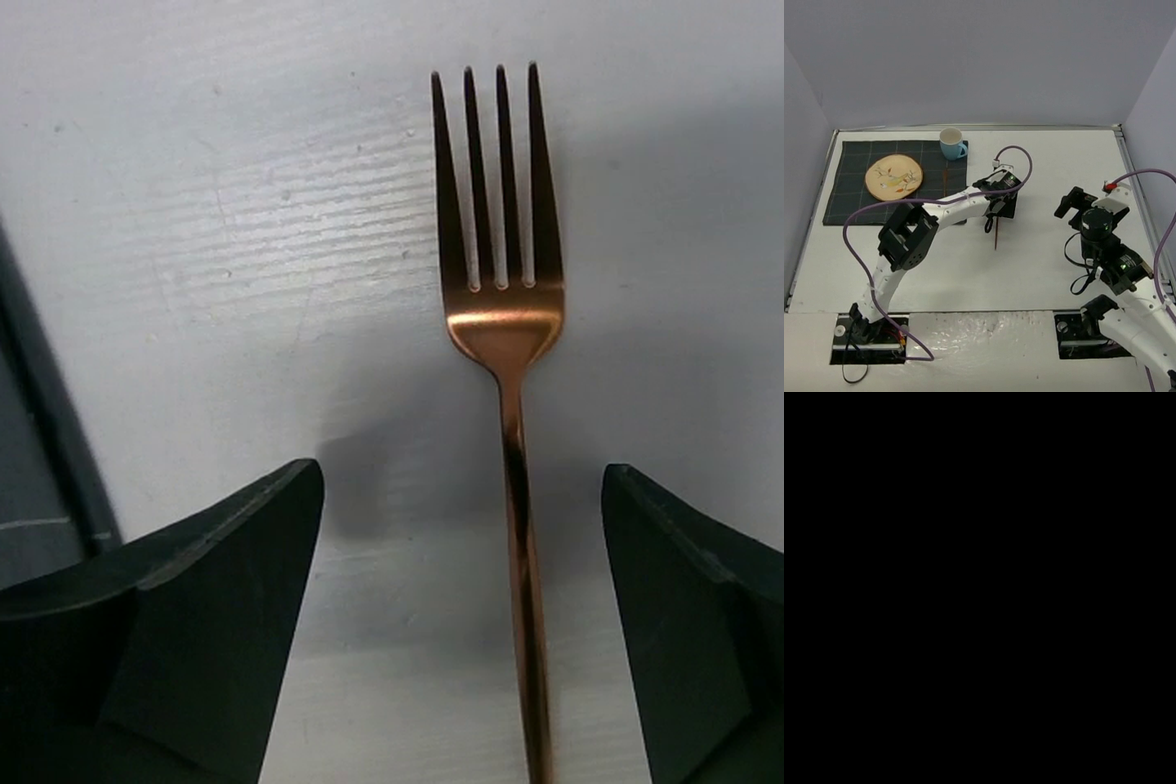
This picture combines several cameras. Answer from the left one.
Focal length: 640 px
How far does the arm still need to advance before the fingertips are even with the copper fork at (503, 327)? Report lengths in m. 0.019 metres.
